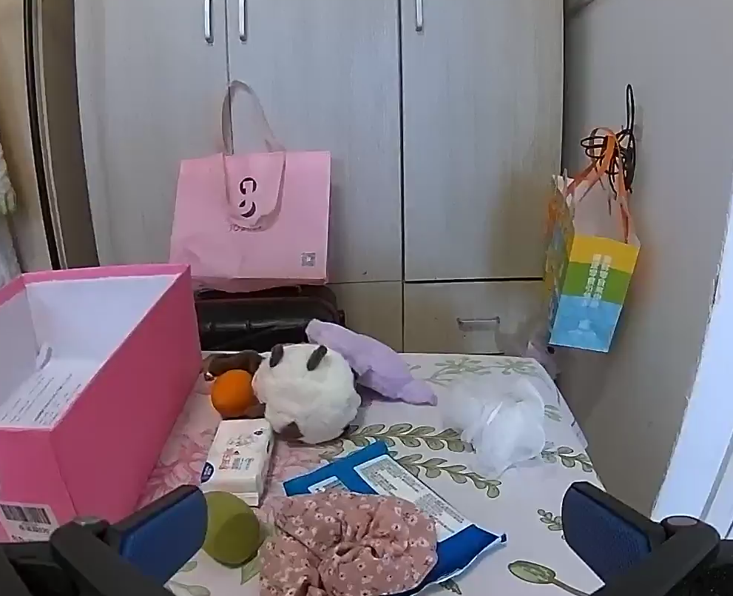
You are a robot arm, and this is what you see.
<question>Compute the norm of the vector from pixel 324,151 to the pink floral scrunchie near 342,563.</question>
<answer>About 0.908 m.</answer>
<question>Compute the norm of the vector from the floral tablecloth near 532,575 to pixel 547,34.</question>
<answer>About 1.092 m.</answer>
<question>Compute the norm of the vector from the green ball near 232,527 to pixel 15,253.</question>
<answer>About 1.340 m.</answer>
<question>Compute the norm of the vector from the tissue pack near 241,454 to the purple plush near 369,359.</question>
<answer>About 0.139 m.</answer>
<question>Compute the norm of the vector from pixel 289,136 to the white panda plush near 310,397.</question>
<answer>About 0.832 m.</answer>
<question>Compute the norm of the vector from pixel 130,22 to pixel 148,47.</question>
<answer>About 0.077 m.</answer>
